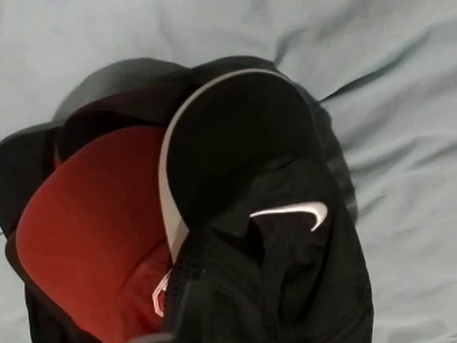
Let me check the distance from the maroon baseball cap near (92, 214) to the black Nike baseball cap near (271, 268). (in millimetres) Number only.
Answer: 110
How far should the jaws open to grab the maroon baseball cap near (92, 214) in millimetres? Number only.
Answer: 94
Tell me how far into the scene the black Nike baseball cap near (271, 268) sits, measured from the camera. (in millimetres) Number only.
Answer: 339
